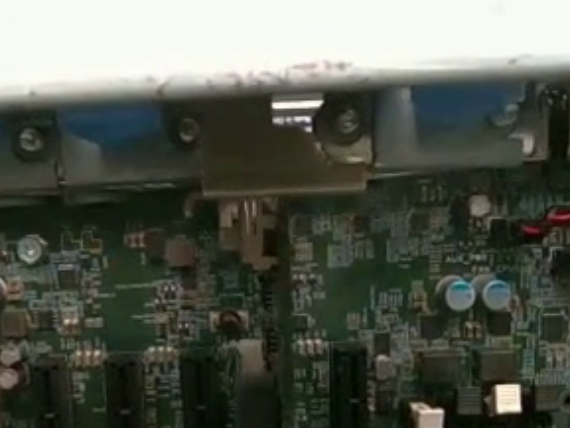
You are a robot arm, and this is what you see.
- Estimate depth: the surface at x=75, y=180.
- 4.0 inches
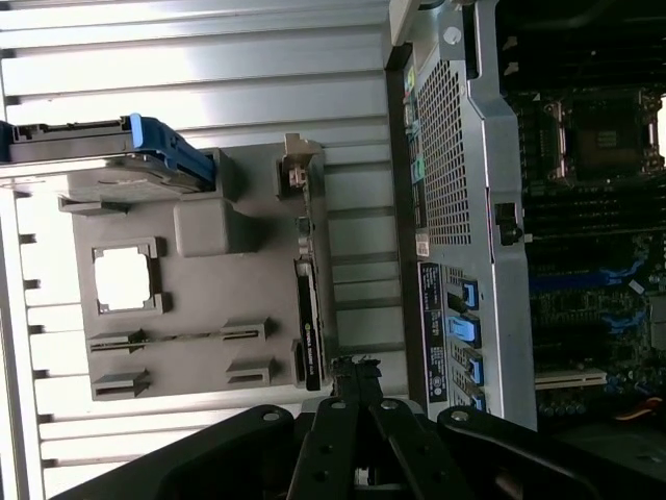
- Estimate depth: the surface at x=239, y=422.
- 3.8 inches
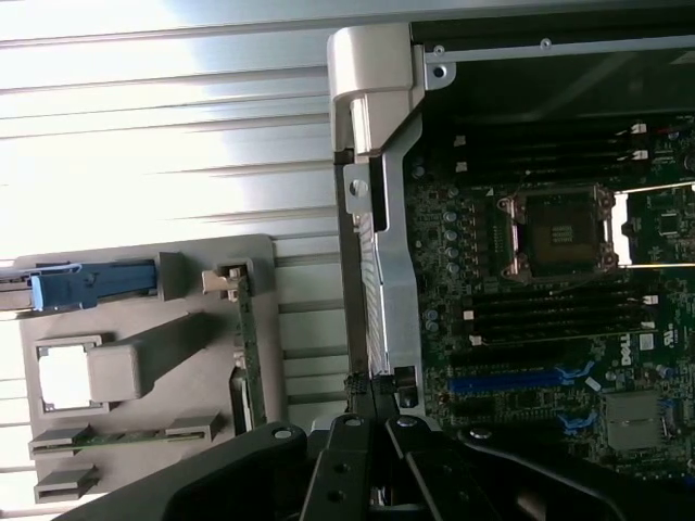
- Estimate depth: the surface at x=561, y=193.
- 13.6 inches
